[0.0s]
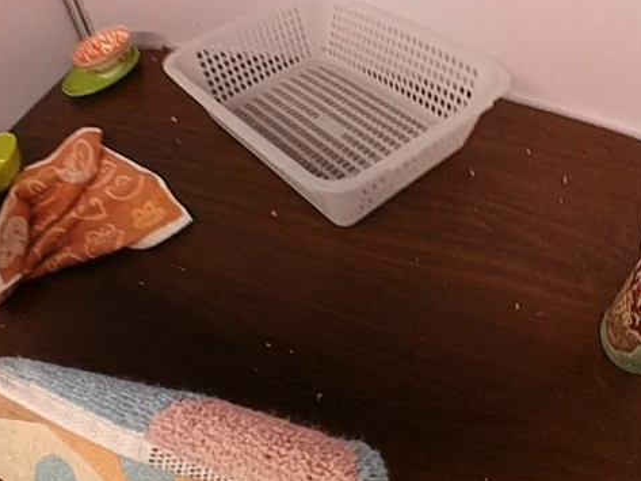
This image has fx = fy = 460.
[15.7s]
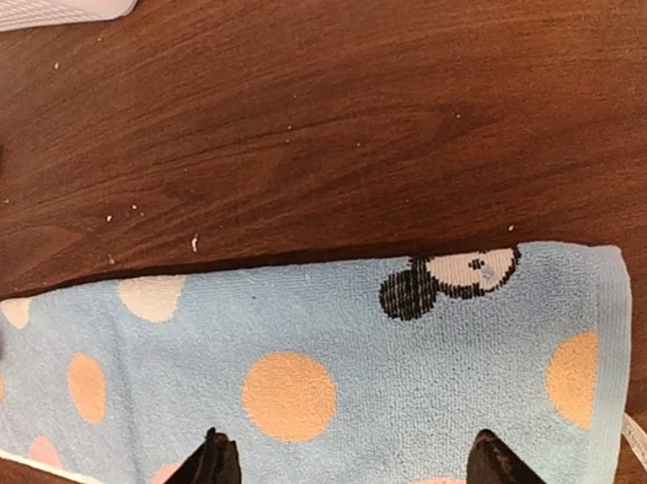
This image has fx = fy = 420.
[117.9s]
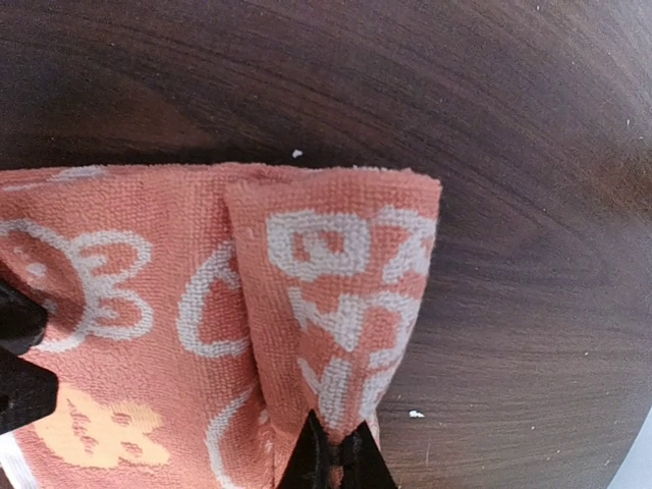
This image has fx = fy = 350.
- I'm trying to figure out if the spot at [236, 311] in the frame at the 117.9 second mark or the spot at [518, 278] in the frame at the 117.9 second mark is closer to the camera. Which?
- the spot at [236, 311] in the frame at the 117.9 second mark
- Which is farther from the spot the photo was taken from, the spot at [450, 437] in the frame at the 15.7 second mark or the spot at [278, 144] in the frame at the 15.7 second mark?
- the spot at [278, 144] in the frame at the 15.7 second mark
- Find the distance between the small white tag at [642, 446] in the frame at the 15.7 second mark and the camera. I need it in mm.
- 137 millimetres
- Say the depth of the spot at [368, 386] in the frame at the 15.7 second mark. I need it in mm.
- 170 millimetres
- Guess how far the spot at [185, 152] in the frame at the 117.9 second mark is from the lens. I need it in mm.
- 106 millimetres
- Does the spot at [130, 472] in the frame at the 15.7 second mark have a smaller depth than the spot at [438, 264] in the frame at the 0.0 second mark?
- yes
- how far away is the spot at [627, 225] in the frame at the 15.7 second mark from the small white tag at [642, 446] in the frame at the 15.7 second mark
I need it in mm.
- 105 millimetres
